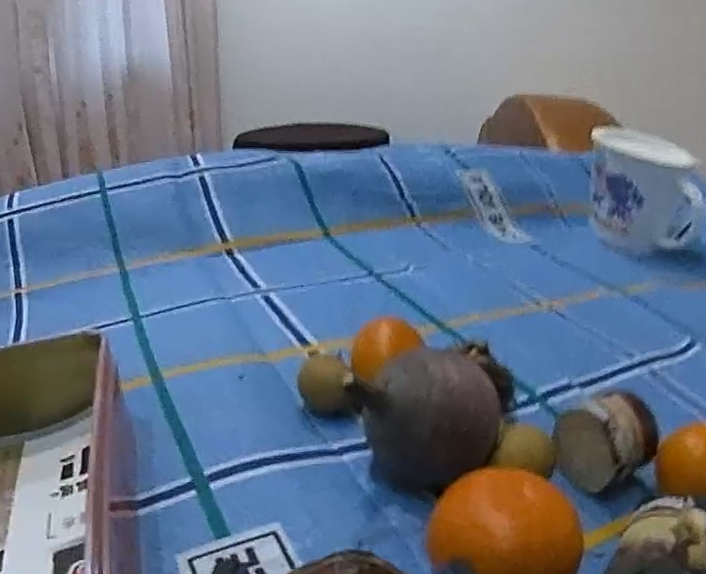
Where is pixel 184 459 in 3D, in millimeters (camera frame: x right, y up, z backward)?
(-66, -65, -209)

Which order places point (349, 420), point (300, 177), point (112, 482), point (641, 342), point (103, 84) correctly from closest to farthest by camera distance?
point (112, 482), point (349, 420), point (641, 342), point (300, 177), point (103, 84)

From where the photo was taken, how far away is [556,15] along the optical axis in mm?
2284

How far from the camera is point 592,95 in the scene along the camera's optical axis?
2.40m

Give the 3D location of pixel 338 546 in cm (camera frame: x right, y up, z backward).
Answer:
(-0.4, -8.3, -17.0)

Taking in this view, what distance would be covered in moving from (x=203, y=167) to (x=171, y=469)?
304mm

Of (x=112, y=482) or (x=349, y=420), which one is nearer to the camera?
(x=112, y=482)

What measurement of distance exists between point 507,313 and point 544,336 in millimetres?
31

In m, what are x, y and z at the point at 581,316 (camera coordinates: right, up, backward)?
(0.141, -0.013, -0.335)

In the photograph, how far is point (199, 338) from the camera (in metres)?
0.30

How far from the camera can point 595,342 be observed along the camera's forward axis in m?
0.30

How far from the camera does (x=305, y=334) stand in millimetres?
305

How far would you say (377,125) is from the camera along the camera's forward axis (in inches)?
101.67

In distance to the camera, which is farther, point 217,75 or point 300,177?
point 217,75

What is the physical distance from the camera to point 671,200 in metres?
0.45

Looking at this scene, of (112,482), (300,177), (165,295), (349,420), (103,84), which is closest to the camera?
(112,482)

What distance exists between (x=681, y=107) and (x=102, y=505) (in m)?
2.91

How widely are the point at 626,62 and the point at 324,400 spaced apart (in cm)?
268.5

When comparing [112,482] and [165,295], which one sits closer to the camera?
[112,482]

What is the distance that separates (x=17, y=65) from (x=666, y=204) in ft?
4.72

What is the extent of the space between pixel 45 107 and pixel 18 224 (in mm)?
1205

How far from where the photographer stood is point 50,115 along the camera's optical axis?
1373 mm

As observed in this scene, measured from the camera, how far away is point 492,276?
392mm
